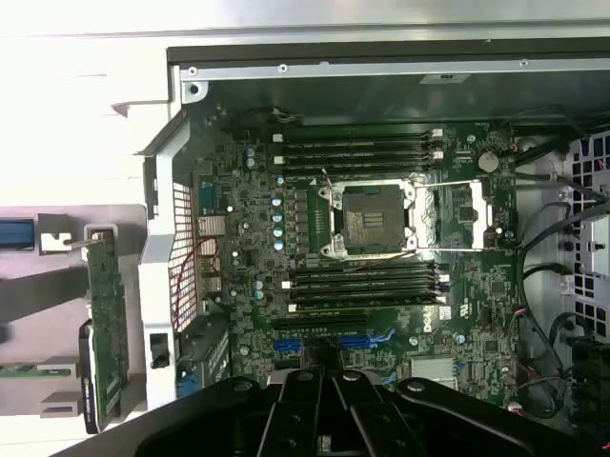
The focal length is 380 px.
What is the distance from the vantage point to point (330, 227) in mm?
356

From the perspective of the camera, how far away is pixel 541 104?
1.013 feet

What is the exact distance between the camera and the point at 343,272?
0.361 meters

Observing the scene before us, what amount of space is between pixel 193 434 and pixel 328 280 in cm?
27.8

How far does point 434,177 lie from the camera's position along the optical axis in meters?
0.360

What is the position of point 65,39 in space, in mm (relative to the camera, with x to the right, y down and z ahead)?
(-237, -192, 368)

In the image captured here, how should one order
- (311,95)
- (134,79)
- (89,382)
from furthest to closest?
1. (89,382)
2. (311,95)
3. (134,79)

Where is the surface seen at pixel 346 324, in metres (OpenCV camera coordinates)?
(0.041, 0.088, 0.361)

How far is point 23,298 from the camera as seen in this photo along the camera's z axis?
0.930ft

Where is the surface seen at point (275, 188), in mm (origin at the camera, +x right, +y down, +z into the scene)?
(-27, -43, 357)

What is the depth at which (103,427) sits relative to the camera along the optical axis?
30.7 centimetres

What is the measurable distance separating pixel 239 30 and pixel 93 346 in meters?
0.317

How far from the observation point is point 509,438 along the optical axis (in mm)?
79

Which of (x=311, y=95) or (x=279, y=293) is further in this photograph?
(x=279, y=293)

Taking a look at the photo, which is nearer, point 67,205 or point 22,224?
point 22,224

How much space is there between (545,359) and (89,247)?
0.426 metres

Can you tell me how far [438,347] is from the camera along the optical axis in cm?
36.7

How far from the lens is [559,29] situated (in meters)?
0.377

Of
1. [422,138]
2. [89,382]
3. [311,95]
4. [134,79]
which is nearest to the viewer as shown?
[134,79]

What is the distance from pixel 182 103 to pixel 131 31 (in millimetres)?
230

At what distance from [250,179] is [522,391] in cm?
34.2

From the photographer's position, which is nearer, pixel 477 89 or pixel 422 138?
pixel 477 89

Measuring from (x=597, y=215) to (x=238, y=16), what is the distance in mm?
368
